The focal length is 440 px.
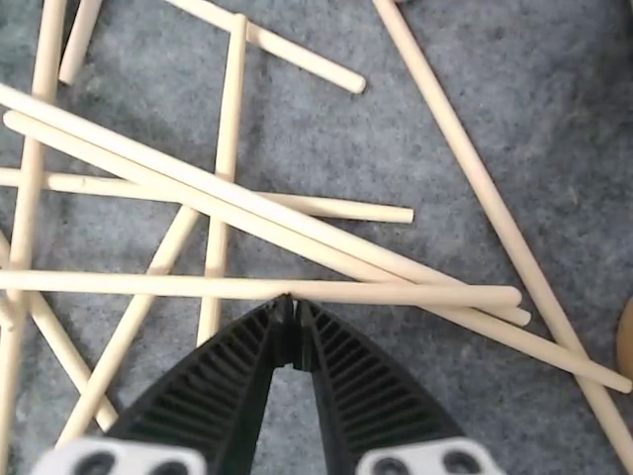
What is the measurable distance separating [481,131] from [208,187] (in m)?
0.085

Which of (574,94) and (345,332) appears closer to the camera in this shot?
(345,332)

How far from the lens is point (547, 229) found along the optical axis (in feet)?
0.442

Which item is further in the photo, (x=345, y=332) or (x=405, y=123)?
(x=405, y=123)

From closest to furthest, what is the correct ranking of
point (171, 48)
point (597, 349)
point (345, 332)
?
point (345, 332) → point (597, 349) → point (171, 48)

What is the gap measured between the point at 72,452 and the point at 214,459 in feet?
0.074

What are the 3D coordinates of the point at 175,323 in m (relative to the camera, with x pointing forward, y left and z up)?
(0.142, 0.048, -0.027)

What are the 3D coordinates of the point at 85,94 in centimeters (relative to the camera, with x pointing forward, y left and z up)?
(15.4, 8.3, 4.9)

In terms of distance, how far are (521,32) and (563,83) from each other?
0.021 m

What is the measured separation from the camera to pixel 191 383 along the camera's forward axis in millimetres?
92

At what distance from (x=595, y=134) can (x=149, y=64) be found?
0.146 metres

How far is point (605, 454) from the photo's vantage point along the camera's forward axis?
0.127m

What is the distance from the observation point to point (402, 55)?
145 millimetres

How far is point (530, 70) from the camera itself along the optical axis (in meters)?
0.140

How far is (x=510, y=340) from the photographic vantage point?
0.409ft

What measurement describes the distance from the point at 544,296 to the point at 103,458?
115mm

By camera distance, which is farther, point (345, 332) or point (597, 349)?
point (597, 349)

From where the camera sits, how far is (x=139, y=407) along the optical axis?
0.087 meters

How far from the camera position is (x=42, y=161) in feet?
0.472

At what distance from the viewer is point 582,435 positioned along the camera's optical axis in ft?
0.419

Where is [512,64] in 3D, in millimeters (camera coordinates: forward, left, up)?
(141, -59, 55)

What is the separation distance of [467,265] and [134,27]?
138 mm

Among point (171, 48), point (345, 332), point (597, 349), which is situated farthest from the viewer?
point (171, 48)
